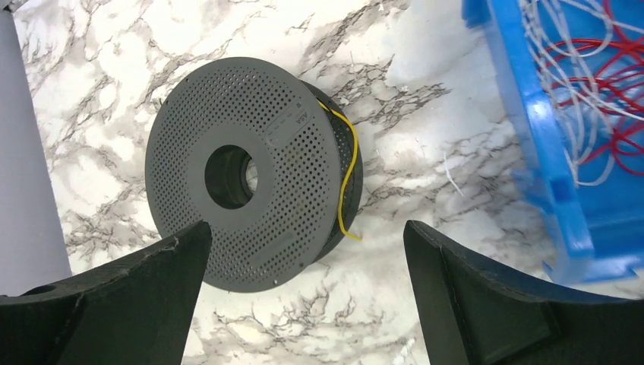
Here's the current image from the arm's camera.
Lateral shift needed to align the end effector with the blue bin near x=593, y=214?
[A] left 20.4 centimeters
[B] right 20.4 centimeters
Answer:
B
Distance from the end of the fingers to the perforated disc near x=240, y=114, please.
[A] 10.1 centimeters
[B] 15.8 centimeters
Answer:
B
